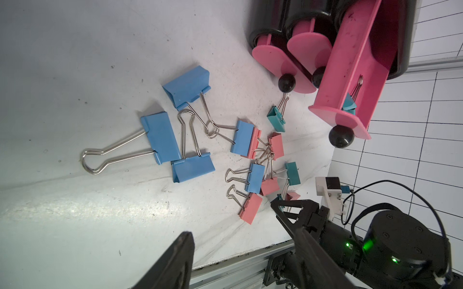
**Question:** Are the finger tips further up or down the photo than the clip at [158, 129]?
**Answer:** Down

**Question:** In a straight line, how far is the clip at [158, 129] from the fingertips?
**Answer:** Approximately 12.9 cm

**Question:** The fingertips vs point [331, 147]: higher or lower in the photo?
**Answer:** Lower

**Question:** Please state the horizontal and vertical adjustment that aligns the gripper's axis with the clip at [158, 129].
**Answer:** Left: 8.3 cm, up: 2.5 cm

